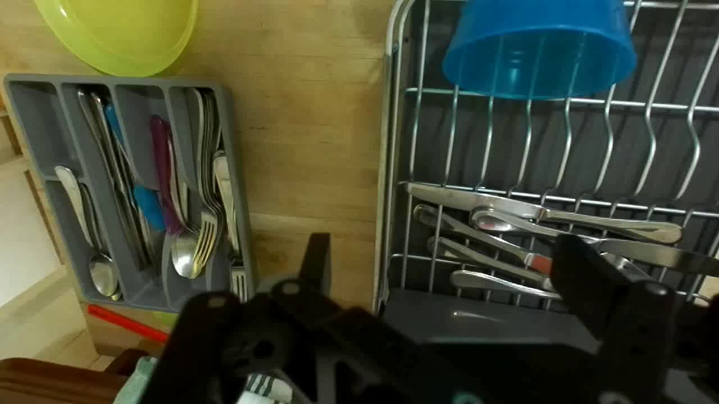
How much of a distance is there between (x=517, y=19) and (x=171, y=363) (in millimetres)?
237

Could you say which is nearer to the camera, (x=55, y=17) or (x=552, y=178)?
(x=552, y=178)

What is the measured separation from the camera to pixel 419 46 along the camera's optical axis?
1.210ft

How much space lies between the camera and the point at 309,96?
1.418ft

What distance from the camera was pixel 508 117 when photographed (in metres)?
0.381

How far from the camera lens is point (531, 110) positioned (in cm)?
37.5

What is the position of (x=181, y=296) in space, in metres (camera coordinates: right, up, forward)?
(-0.242, -0.125, 0.552)

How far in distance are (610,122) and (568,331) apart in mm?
209

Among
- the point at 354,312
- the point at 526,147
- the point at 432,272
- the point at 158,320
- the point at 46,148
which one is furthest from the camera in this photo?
the point at 158,320

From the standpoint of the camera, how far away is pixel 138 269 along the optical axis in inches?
22.08

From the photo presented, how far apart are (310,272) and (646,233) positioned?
375 millimetres

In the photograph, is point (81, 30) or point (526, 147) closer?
point (526, 147)

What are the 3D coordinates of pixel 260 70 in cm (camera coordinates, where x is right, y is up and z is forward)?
(-10.6, 13.9, 43.0)

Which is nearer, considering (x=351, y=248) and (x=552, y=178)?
(x=552, y=178)

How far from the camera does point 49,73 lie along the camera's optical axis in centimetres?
48.0

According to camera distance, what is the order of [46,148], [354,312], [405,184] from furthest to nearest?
[46,148] → [405,184] → [354,312]

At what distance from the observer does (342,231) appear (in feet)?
1.637

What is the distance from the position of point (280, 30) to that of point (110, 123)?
0.700 ft

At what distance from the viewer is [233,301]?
10.7cm

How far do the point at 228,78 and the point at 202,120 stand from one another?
0.176ft

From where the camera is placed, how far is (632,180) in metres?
0.382

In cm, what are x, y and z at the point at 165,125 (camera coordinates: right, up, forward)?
(-22.0, 8.8, 46.1)

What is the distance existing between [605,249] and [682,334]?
31.4 cm
